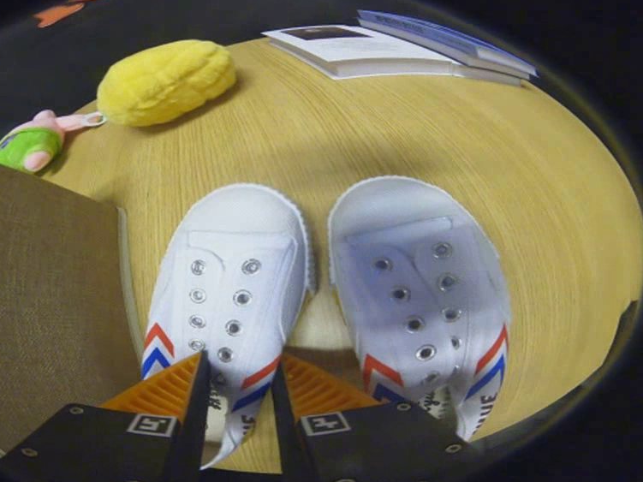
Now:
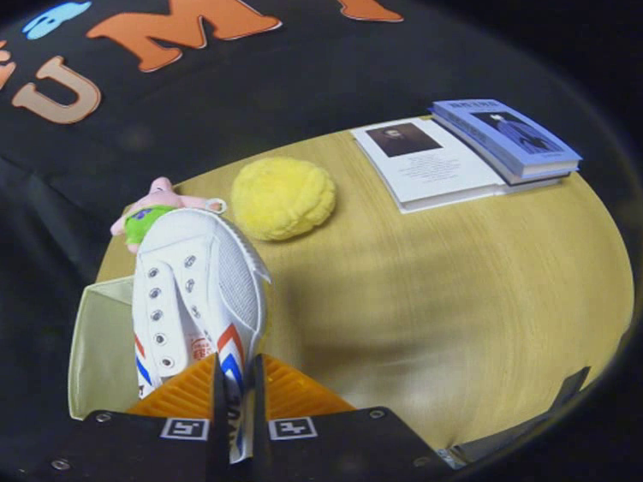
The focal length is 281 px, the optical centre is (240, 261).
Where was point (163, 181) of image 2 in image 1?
[46, 113]
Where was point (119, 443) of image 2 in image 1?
on the gripper
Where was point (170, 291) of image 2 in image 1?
moved
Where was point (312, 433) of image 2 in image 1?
on the gripper
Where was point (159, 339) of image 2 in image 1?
moved
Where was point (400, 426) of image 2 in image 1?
on the gripper
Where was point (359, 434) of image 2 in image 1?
on the gripper
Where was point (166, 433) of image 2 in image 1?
on the gripper
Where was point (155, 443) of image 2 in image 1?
on the gripper
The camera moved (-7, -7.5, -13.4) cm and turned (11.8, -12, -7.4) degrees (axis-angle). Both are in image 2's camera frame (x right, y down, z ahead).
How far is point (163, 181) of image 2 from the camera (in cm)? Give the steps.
Same point in image 1: (46, 113)
Lens distortion: too large to triangulate
Estimated depth ≈ 66.8 cm
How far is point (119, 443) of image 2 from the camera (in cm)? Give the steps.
Same point in image 1: it moves with the camera, so can't triangulate
Estimated depth ≈ 5.7 cm
